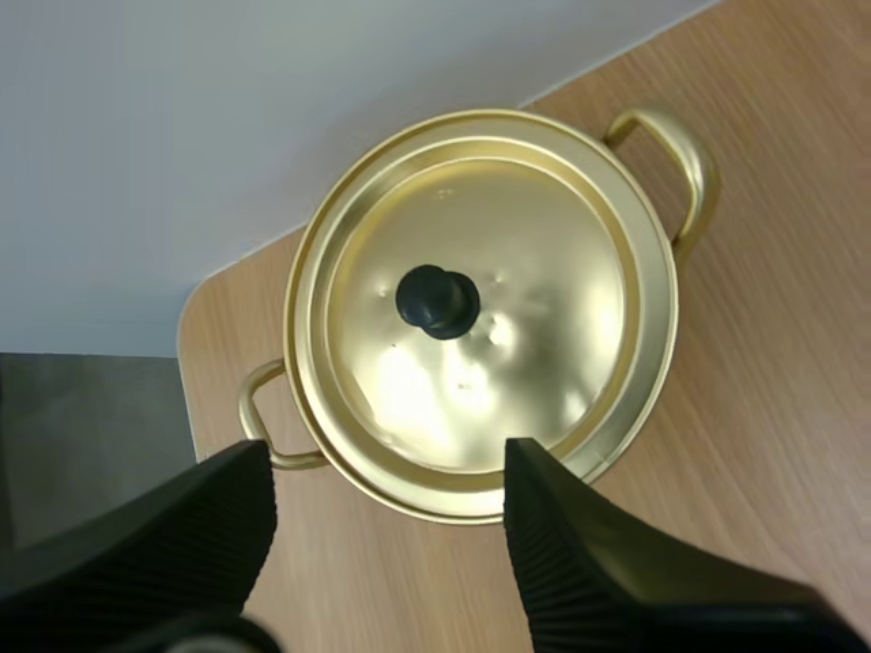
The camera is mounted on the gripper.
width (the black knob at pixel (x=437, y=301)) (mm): 34
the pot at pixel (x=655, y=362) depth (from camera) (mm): 186
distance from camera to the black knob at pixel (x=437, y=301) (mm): 194
